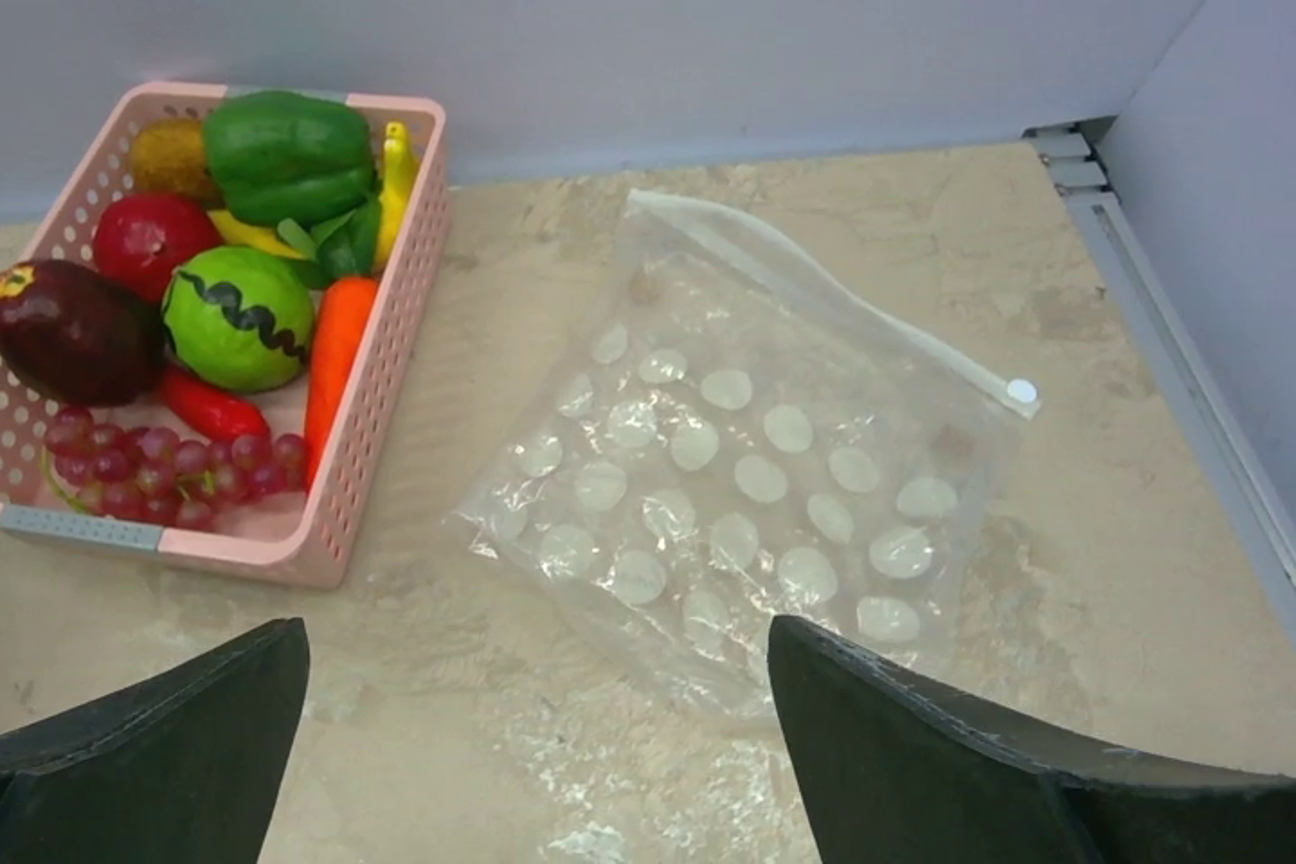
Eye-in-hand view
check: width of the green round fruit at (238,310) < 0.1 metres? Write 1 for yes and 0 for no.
1
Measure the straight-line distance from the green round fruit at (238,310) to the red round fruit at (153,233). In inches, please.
3.3 inches
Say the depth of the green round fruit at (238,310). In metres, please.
0.406 metres
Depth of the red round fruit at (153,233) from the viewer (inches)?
17.2 inches
